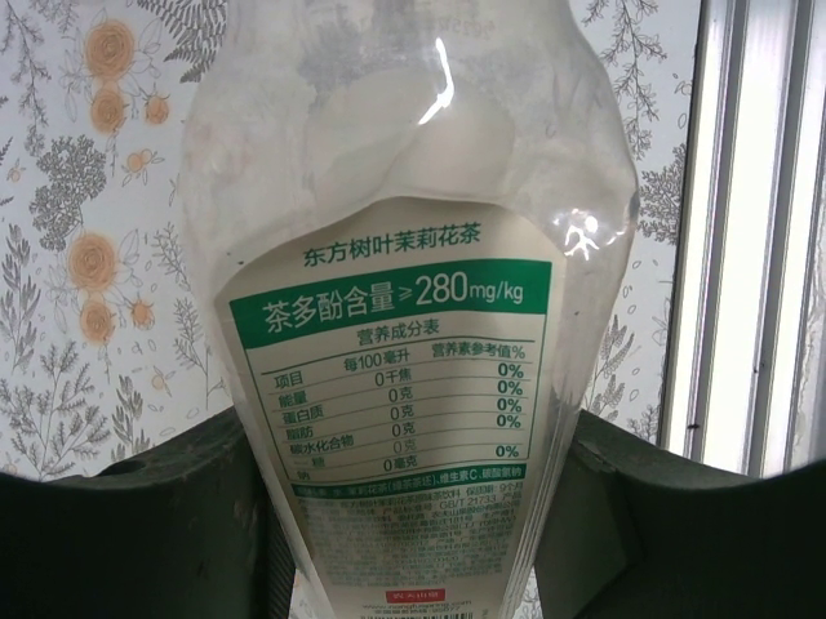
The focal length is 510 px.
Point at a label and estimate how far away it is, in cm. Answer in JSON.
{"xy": [391, 335], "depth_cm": 6.6}
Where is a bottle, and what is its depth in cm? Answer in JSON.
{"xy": [345, 290], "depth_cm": 6.2}
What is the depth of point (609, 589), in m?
0.07
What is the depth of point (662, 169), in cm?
27.4
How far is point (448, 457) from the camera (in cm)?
7.8
